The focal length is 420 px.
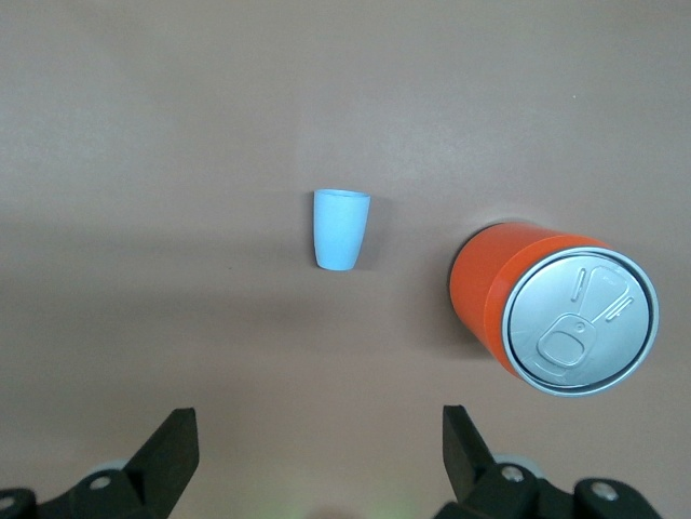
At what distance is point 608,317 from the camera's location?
43.2 cm

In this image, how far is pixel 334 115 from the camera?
59.6 centimetres

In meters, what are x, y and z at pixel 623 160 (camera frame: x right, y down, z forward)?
(0.399, -0.146, 0.600)

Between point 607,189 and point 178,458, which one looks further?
point 607,189

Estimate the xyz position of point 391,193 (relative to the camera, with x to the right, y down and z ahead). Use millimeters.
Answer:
(63, -100, 614)

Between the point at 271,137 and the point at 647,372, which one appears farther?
the point at 647,372

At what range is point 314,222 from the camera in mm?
591

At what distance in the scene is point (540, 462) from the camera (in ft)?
2.261

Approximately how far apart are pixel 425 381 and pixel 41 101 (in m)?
0.710

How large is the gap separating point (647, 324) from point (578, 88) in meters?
0.345

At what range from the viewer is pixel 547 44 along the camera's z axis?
575mm

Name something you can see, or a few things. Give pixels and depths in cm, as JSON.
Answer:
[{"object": "grey pull-tab lid", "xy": [560, 315], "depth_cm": 43.2}]

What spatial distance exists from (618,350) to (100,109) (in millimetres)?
734

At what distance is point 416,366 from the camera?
66.2 cm

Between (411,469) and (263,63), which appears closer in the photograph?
(263,63)

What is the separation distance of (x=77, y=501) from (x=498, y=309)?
0.415 meters

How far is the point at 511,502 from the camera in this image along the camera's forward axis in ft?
0.320

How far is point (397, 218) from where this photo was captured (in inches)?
24.45
